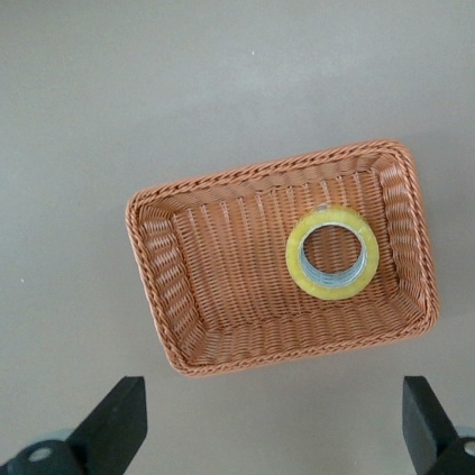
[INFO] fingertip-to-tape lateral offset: 4.4 centimetres to the right
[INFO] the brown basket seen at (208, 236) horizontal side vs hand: left
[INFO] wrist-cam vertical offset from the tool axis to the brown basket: 0.7 centimetres up
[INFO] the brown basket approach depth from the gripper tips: 40.8 centimetres
